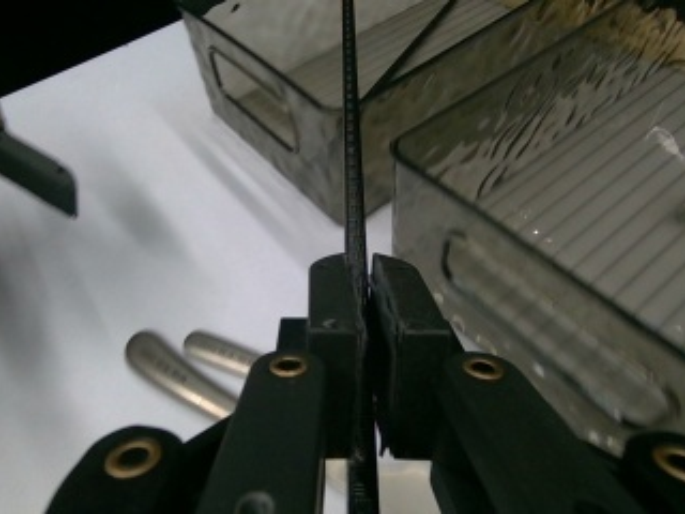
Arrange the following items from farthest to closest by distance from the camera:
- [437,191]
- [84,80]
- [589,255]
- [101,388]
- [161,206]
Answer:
[84,80], [161,206], [589,255], [101,388], [437,191]

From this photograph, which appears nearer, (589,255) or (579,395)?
(579,395)

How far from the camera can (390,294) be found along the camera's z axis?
8.2 centimetres

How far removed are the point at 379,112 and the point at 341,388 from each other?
0.501ft

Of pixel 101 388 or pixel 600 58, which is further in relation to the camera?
pixel 600 58

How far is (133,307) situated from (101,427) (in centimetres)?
6.0

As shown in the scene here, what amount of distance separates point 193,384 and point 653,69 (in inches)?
13.08

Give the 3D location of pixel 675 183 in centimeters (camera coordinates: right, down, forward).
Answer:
(17.2, -3.8, 25.2)

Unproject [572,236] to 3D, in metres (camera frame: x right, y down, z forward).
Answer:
(0.113, -0.010, 0.236)

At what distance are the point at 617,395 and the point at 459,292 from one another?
0.204ft

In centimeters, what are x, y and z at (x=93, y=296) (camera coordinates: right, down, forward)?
(-13.1, 2.1, 23.6)

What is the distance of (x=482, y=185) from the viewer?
248 millimetres

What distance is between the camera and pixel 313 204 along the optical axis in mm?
263

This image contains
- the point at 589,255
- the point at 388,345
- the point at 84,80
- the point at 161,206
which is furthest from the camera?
the point at 84,80

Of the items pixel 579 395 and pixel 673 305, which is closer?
pixel 579 395

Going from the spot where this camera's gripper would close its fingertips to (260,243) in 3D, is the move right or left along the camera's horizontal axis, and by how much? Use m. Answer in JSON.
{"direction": "left", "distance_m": 0.046}

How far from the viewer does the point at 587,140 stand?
27.7 centimetres

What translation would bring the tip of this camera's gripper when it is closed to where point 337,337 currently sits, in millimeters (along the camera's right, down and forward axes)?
(-2, 6, -41)

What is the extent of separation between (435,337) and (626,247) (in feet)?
0.66

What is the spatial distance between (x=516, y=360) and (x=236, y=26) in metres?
0.26

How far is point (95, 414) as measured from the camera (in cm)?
19.8

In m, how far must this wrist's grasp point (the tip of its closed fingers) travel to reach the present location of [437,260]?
0.08

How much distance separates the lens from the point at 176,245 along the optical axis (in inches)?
9.96

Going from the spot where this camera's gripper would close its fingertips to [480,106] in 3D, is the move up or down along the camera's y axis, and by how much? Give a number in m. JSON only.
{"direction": "up", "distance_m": 0.069}

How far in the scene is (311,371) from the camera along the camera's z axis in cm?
6.5

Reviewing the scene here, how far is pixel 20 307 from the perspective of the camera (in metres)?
0.24

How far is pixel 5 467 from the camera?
18.7 centimetres
